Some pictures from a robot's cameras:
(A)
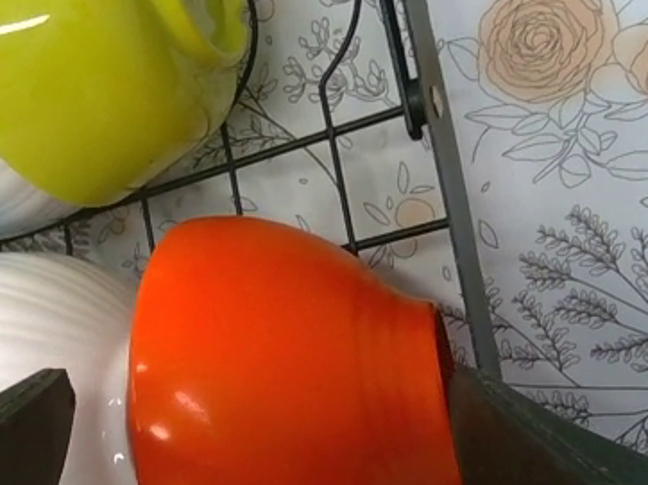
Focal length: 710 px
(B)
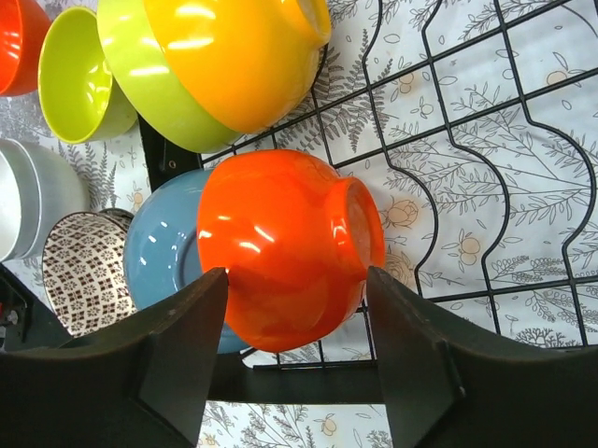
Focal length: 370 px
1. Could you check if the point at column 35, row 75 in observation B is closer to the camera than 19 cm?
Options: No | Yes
No
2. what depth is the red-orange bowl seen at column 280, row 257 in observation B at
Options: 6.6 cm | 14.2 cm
14.2 cm
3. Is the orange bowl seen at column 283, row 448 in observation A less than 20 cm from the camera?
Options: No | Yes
Yes
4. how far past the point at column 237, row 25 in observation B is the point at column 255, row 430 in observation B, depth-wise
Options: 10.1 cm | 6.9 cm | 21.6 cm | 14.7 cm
14.7 cm
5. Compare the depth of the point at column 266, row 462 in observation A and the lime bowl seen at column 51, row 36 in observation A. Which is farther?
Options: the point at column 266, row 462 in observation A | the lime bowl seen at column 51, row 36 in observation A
the lime bowl seen at column 51, row 36 in observation A
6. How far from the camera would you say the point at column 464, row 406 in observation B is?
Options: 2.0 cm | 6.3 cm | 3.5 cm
6.3 cm
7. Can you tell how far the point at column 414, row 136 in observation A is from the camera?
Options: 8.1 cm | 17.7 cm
17.7 cm
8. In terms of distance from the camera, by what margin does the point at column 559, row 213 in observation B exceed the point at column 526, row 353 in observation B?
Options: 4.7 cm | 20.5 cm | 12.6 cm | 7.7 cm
12.6 cm
